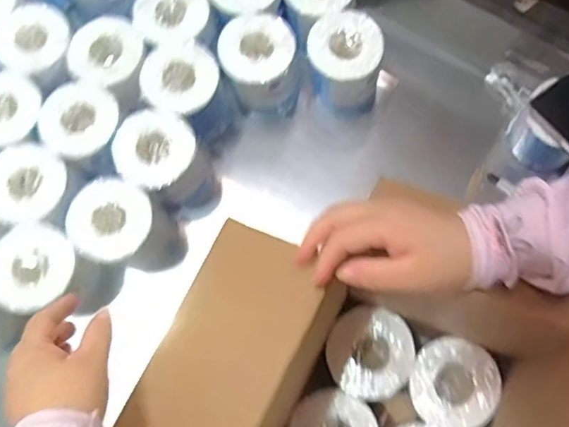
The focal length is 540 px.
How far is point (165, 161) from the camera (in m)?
0.706
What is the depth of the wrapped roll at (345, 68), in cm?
78.3
